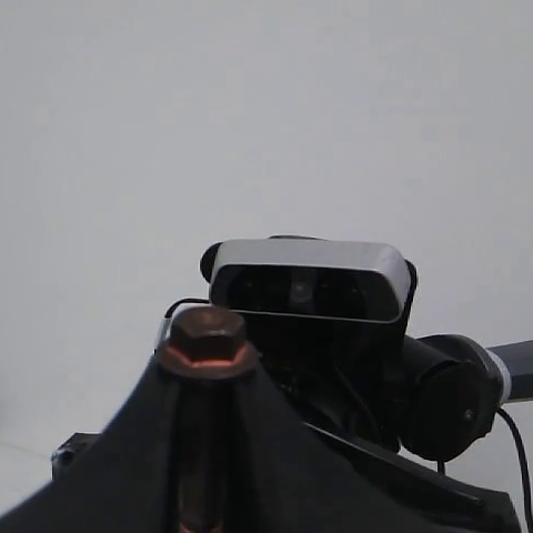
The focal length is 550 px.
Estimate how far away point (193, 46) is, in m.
0.61
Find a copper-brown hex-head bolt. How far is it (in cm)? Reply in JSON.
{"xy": [207, 347], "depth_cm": 10.7}
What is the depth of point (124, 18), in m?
0.62
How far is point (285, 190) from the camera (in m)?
0.63
